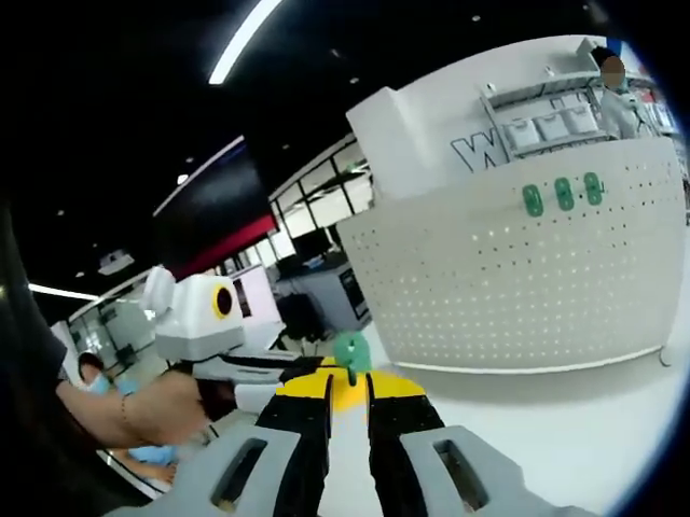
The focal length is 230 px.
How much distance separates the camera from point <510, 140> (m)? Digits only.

1.38

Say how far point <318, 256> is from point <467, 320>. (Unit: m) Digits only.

2.82

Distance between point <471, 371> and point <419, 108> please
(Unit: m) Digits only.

2.91

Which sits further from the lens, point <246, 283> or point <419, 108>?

point <419, 108>

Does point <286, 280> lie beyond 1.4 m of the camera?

yes

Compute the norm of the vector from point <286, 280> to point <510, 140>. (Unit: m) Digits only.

2.94

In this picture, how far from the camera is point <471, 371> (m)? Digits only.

0.39

